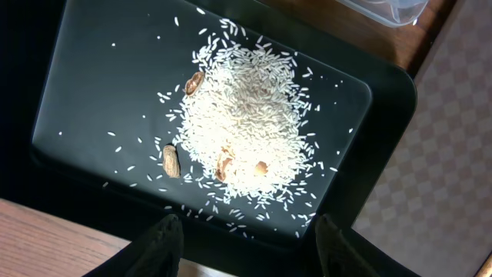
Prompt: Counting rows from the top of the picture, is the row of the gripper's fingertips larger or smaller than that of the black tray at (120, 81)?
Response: Larger

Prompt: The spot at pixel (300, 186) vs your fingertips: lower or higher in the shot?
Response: Higher

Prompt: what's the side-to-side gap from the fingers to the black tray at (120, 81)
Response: 100 mm left

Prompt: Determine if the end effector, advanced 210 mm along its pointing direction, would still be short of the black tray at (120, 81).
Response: No

